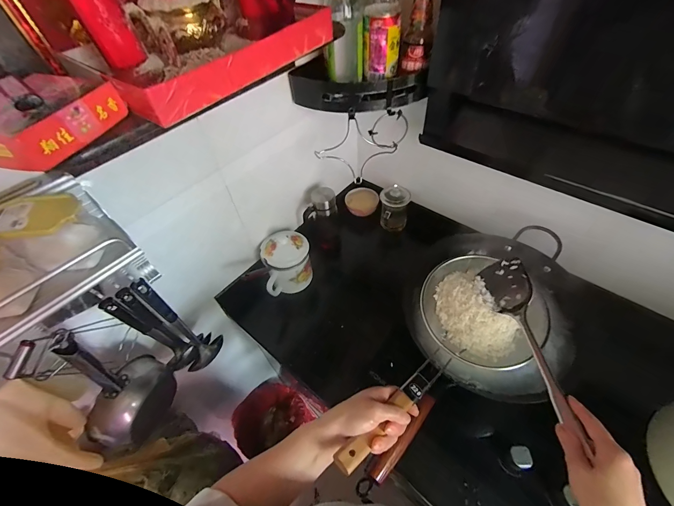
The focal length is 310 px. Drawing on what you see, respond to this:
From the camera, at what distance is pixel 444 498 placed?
1.998 feet

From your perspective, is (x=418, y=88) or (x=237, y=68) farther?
(x=418, y=88)

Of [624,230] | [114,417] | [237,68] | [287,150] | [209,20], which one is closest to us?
[237,68]

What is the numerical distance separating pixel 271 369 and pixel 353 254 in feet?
1.968

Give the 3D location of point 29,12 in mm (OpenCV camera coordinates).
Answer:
(-361, -283, 368)

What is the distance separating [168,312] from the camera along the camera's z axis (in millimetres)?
538

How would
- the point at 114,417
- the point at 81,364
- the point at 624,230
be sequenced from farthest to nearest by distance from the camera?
the point at 624,230 → the point at 114,417 → the point at 81,364

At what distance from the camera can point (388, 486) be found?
108.2 cm

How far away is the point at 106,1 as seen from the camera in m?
0.329

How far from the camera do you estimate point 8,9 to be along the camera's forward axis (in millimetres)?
353

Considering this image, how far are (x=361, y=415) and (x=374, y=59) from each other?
61.5 centimetres

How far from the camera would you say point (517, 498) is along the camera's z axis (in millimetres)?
565

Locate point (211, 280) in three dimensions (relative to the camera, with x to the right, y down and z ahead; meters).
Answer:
(-0.314, 0.069, 0.786)

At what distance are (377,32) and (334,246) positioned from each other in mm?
597

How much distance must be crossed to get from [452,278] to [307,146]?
1.536 feet

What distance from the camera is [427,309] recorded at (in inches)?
22.49

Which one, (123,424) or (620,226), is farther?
(620,226)

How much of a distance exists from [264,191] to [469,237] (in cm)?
51.4

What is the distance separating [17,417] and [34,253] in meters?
0.231

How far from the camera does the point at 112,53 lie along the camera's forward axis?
1.207 ft

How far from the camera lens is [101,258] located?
43.8 centimetres

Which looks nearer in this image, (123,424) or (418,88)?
(123,424)

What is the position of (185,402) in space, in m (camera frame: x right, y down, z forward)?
(-0.501, 0.494, 1.039)
